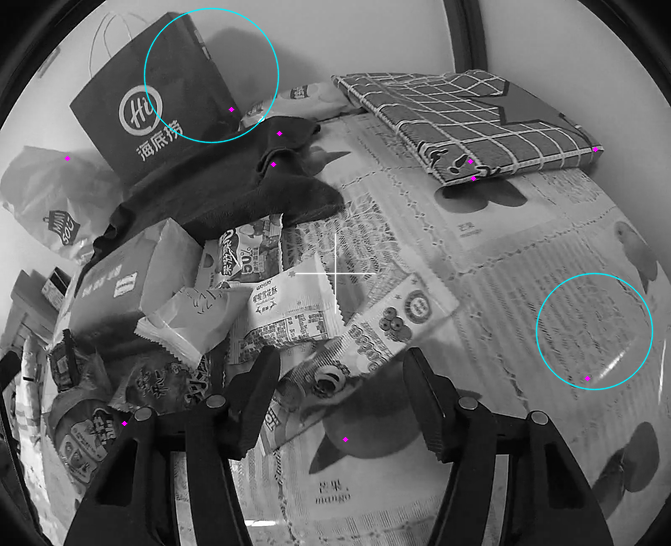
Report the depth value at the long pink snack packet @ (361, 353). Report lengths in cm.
approximately 10.8 cm
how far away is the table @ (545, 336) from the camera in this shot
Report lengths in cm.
approximately 10.7 cm
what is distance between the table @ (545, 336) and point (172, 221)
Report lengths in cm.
approximately 26.6 cm
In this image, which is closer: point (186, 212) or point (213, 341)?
point (213, 341)
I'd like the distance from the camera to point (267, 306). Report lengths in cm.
approximately 14.3 cm
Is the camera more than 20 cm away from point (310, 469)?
no
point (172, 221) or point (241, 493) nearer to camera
point (241, 493)
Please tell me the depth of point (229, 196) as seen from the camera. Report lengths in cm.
approximately 25.2 cm
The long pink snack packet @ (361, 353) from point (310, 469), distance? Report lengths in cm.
approximately 6.5 cm
